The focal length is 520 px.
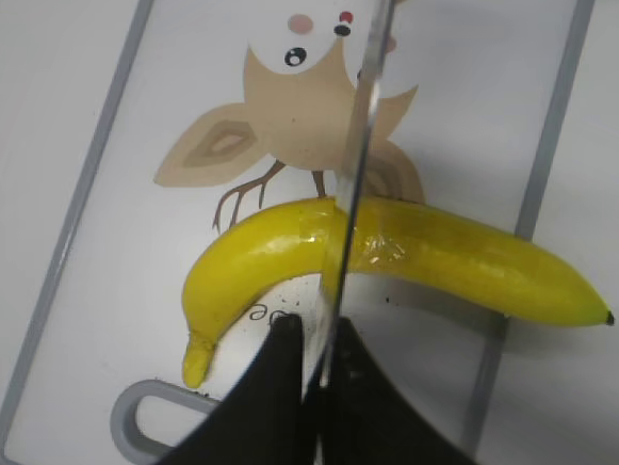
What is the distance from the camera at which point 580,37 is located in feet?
0.813

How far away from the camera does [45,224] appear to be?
0.274 meters

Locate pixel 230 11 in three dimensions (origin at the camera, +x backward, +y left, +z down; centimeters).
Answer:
(-26.2, 4.0, -11.2)

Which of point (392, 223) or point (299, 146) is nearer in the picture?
point (392, 223)

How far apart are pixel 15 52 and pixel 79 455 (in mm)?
213

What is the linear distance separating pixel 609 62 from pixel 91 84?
0.839ft

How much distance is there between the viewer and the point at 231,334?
0.852 feet

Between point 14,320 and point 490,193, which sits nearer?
point 490,193

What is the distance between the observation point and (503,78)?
24.8 cm

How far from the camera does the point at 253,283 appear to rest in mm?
228

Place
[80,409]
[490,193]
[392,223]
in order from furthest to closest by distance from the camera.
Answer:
[80,409], [490,193], [392,223]

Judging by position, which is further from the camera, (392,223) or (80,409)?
(80,409)

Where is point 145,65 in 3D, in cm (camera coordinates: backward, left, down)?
(-26.7, 8.4, -8.6)

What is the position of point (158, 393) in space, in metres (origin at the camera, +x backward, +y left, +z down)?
(-0.262, 0.075, 0.080)

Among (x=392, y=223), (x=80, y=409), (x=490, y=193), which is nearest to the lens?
(x=392, y=223)

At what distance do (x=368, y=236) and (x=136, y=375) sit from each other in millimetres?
139

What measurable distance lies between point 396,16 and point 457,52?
34 millimetres

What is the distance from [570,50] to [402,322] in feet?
0.495

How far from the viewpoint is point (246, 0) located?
0.262 metres

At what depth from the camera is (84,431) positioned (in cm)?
26.7

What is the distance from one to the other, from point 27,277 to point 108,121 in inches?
3.63

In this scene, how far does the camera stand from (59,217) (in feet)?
0.894

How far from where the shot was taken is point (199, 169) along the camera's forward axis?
26.3 centimetres
